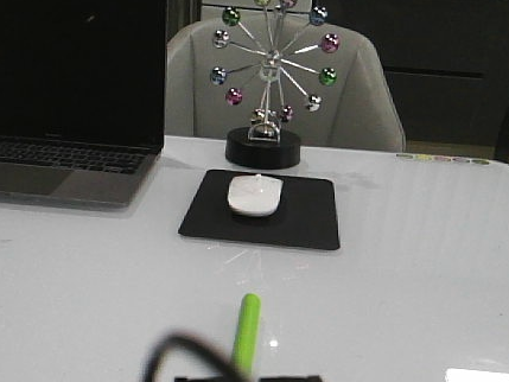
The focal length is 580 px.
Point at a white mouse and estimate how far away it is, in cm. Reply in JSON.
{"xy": [254, 195], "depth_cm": 63.3}
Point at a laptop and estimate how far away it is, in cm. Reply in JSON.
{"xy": [56, 75], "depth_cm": 78.1}
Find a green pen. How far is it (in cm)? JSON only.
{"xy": [243, 354], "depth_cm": 39.9}
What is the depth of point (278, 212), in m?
0.644
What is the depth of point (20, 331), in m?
0.426
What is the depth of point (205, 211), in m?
0.635
